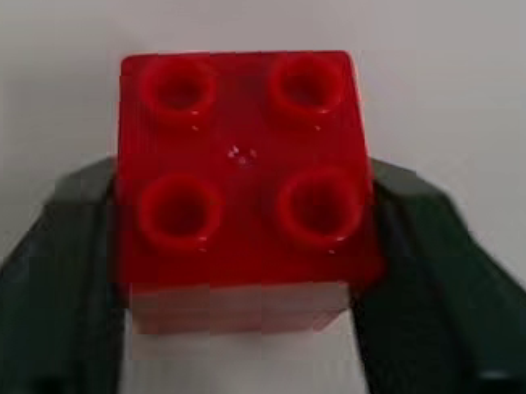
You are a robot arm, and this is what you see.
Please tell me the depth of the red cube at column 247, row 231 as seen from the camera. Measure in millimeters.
77
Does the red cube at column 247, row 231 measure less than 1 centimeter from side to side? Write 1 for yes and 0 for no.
0
